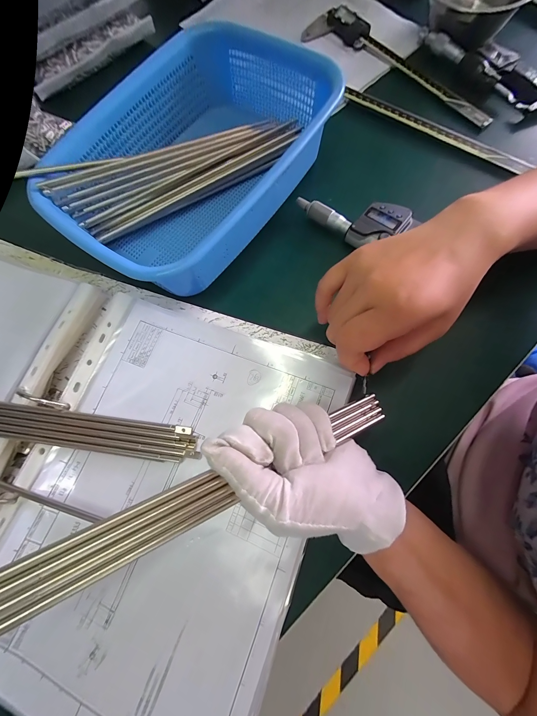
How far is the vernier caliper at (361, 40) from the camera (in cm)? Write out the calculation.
Opposite edges: (305, 28), (492, 120)
True span ≈ 27.0 cm
Apparent span = √((492 - 305)² + (120 - 28)²) = 208 px
Focal length ≈ 270 px
Depth = focal length · true span / apparent span = 270 · 27.0 / 208 = 35.0 cm
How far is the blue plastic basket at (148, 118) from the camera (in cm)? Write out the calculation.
Opposite edges: (290, 42), (97, 260)
True span ≈ 30.3 cm
Apparent span = √((290 - 97)² + (260 - 42)²) = 291 px
Depth = focal length · true span / apparent span = 270 · 30.3 / 291 = 28.1 cm
